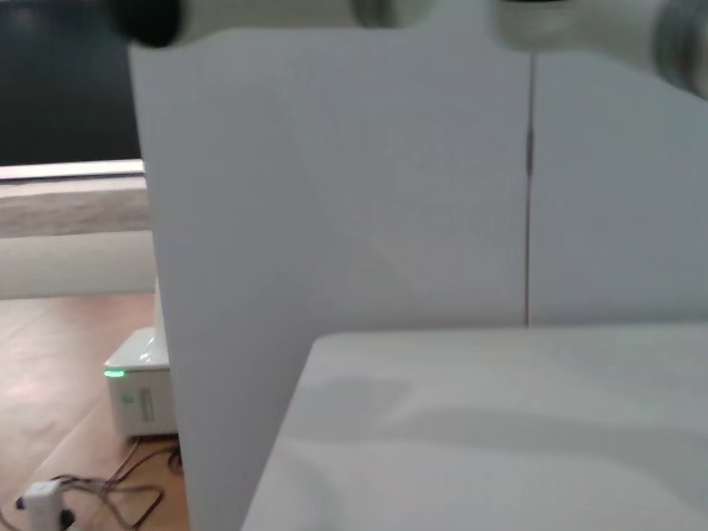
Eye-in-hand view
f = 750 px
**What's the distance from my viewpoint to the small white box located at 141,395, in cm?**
230.0 cm from the camera.

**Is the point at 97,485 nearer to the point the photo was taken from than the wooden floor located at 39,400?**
Yes.

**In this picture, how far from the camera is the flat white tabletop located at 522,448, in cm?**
Roughly 51.7 cm.

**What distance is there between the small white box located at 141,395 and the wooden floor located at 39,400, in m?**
Straight line: 0.626 m.

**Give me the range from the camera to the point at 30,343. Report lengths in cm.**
It's roughly 335.0 cm from the lens.

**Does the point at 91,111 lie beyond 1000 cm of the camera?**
No.

